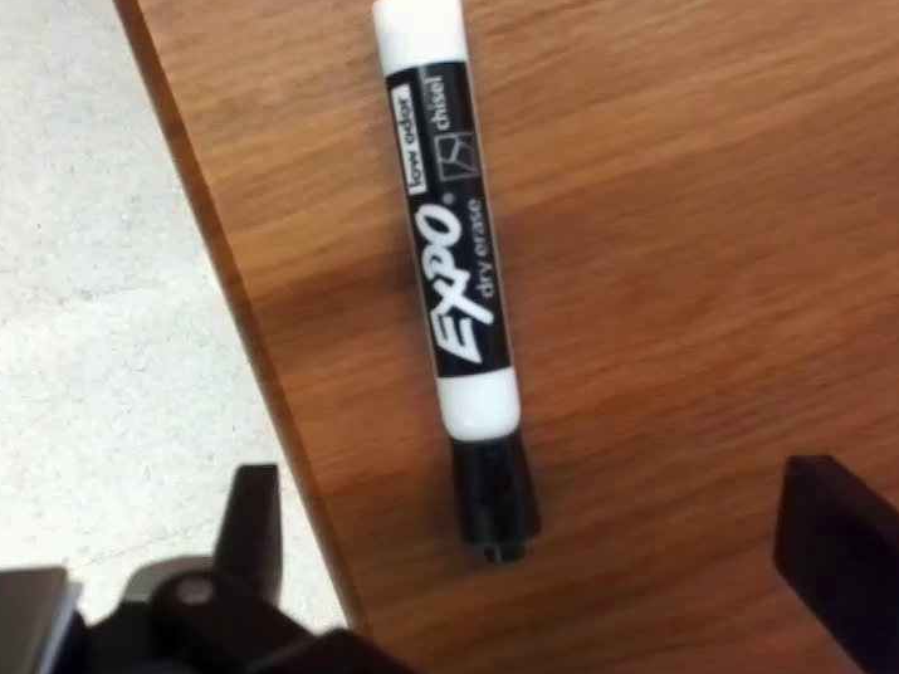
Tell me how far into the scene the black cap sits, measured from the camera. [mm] From the lens, the black cap is about 192 millimeters away.
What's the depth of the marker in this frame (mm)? The camera sees the marker at a depth of 178 millimeters.
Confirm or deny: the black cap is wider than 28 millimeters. no
